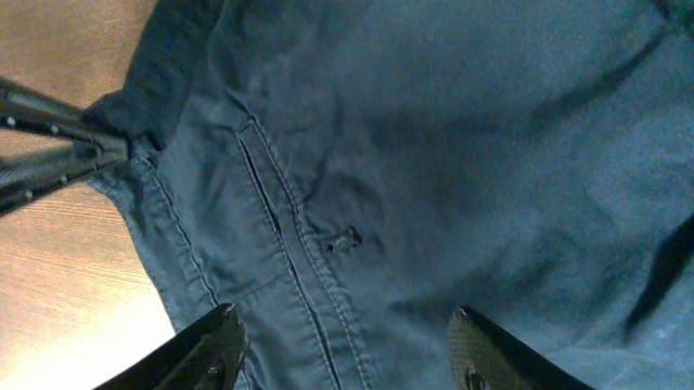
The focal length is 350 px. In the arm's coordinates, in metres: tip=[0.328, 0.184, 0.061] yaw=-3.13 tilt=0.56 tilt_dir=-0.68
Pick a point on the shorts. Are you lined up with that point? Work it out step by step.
Shorts: at (435, 141)
Where the gripper would land: (403, 267)
Offset right in the picture: about 0.011 m
Offset up in the picture: about 0.052 m
Picture right, in the arm's axes = (cos(yaw), sin(yaw)) = (cos(-3.13), sin(-3.13)) = (-1.000, -0.012)
Picture up, in the arm's axes = (-sin(yaw), cos(yaw)) = (0.012, -1.000)
Move = offset right * picture right + offset up * picture up = 0.011 * (-1.000, -0.012) + 0.052 * (0.012, -1.000) = (-0.010, -0.052) m
Target = tip + move = (0.328, 0.184) + (-0.010, -0.052) = (0.318, 0.132) m
Length of the move = sqrt((-0.010)^2 + (-0.052)^2) = 0.053 m
Lined up (within 0.02 m)? 0.053 >= 0.02, so no
